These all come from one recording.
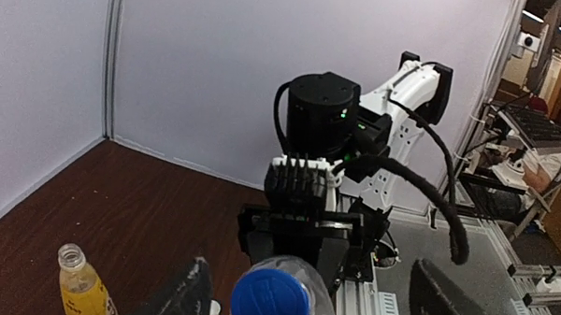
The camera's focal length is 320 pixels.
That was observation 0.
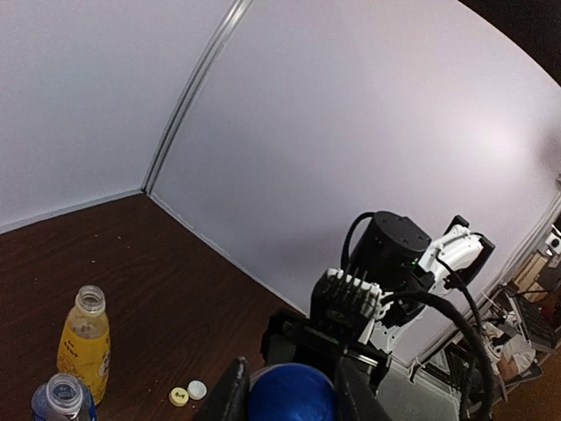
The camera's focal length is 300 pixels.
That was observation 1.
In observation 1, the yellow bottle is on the left.
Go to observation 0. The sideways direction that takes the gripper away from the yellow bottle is right.
